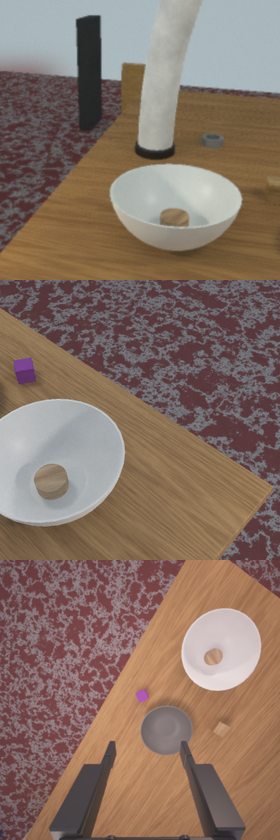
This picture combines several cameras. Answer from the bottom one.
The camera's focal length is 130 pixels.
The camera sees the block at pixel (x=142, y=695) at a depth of 395 mm.
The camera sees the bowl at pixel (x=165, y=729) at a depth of 434 mm.
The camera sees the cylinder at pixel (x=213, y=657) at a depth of 361 mm.
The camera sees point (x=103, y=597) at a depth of 1242 mm.
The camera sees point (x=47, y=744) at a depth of 1555 mm.
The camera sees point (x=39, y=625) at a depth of 1341 mm.
